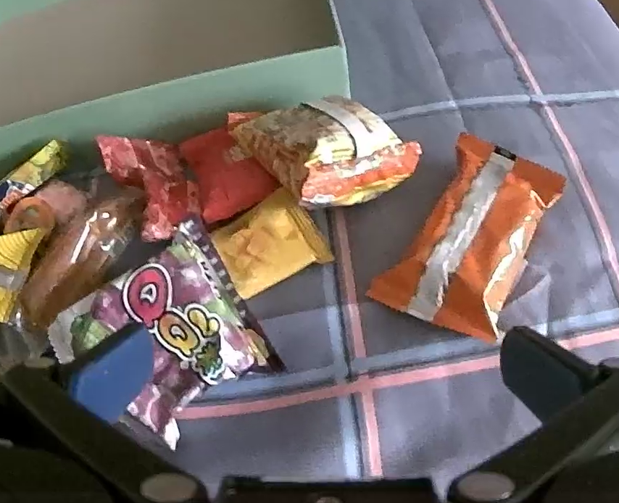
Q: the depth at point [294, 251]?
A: roughly 29.2 centimeters
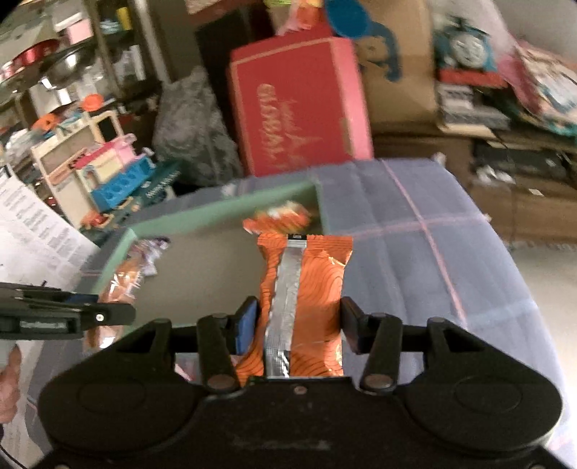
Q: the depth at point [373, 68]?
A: roughly 56.0 centimeters
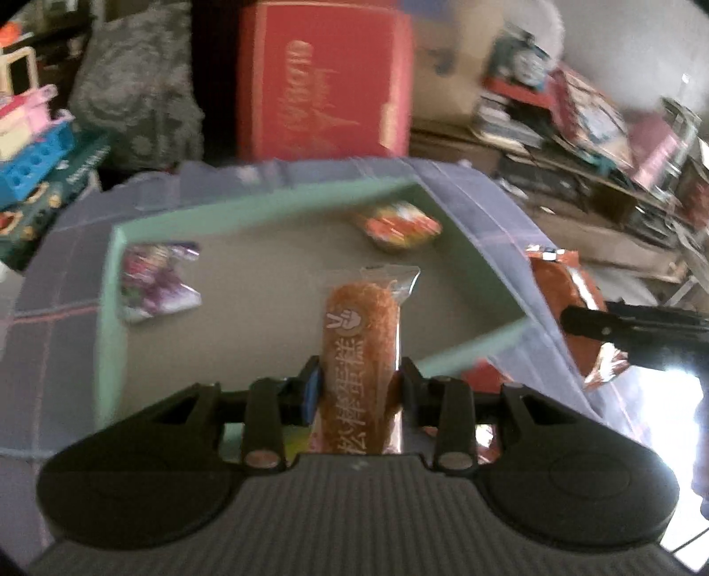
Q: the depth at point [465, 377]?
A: roughly 29.4 centimeters
